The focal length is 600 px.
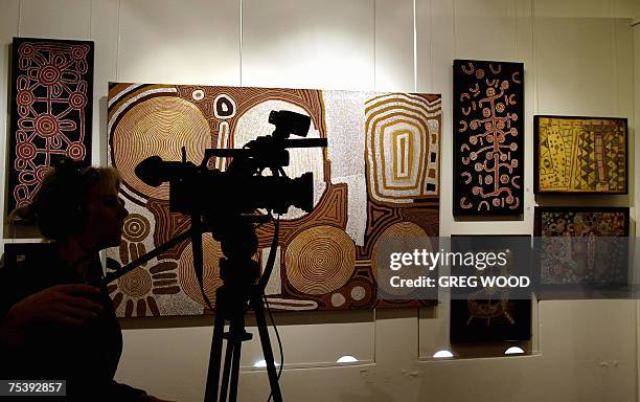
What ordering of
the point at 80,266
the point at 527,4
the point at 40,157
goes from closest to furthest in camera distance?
the point at 80,266, the point at 40,157, the point at 527,4

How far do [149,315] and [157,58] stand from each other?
84cm

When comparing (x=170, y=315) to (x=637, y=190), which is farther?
(x=637, y=190)

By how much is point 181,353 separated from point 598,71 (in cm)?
186

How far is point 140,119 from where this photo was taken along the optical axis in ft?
6.34

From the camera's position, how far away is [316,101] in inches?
80.4

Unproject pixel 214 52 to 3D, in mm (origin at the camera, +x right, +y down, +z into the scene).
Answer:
(-353, -497, 2021)

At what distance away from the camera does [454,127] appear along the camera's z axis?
2.17m

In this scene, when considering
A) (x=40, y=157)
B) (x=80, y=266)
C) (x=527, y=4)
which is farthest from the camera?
(x=527, y=4)

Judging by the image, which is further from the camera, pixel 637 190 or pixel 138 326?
pixel 637 190

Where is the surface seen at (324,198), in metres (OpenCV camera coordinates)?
(0.02, -0.01, 2.05)

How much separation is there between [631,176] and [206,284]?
1658 mm

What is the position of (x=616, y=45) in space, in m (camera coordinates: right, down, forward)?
(1.15, -0.60, 2.33)

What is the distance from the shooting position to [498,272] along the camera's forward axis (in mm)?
2219

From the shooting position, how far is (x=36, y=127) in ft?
6.16

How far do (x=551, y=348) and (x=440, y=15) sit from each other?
1298 millimetres

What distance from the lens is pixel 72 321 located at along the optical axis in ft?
3.56

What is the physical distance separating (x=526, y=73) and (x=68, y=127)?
64.0 inches

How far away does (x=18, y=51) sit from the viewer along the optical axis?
187cm

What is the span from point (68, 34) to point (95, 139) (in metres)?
0.35

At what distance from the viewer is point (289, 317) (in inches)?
80.5

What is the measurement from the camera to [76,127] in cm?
190
